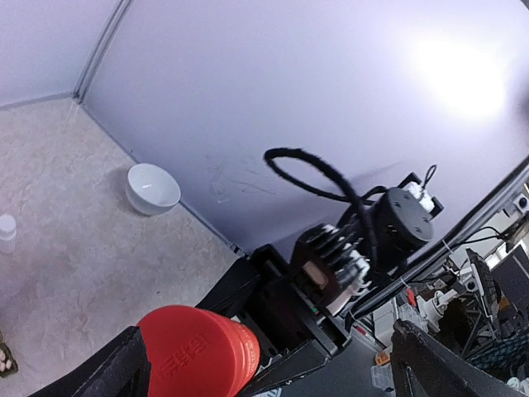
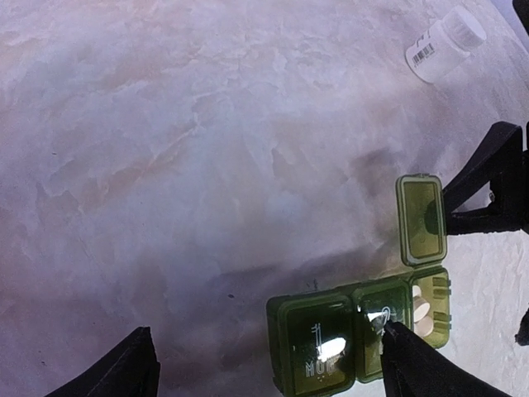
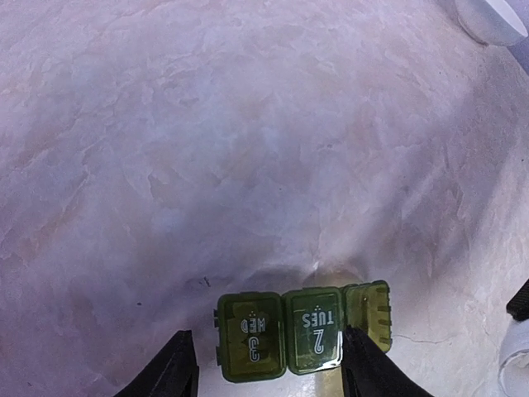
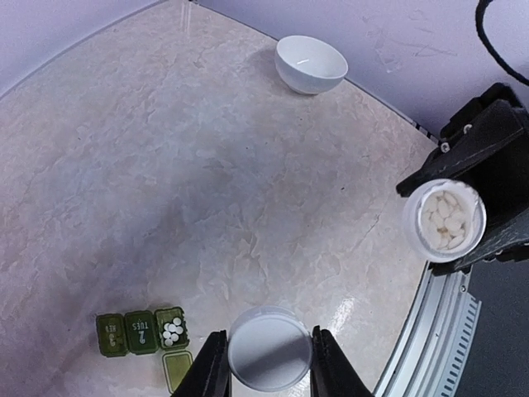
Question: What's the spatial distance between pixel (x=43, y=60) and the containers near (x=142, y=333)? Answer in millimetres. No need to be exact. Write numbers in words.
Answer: five hundred twenty-six millimetres

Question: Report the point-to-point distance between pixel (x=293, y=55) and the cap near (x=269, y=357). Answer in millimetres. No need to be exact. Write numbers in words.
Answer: four hundred sixty-seven millimetres

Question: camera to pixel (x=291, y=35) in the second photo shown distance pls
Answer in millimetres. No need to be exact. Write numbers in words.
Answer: one hundred fifty-seven millimetres

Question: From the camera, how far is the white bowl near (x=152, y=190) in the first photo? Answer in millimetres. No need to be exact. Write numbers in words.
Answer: five hundred ninety-six millimetres

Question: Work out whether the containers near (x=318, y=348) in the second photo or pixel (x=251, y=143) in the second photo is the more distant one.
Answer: pixel (x=251, y=143) in the second photo

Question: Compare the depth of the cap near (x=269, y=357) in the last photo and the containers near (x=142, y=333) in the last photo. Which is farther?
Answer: the containers

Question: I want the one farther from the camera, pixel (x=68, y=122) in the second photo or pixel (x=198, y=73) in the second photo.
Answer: pixel (x=198, y=73) in the second photo

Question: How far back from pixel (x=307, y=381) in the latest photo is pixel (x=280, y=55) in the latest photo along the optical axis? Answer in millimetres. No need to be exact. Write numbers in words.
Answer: one hundred thirty-three millimetres

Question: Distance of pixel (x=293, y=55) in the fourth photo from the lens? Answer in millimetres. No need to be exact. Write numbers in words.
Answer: four hundred forty-eight millimetres

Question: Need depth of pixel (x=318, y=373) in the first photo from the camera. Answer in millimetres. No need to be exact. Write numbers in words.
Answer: five hundred fifty-eight millimetres

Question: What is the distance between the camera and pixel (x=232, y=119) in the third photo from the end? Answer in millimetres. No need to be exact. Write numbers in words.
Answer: one hundred thirty-three millimetres

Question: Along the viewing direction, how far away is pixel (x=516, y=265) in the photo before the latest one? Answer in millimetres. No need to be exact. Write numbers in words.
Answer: one hundred ninety-one millimetres

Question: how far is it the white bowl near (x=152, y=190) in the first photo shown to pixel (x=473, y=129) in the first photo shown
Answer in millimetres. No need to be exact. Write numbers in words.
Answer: seven hundred twenty-three millimetres

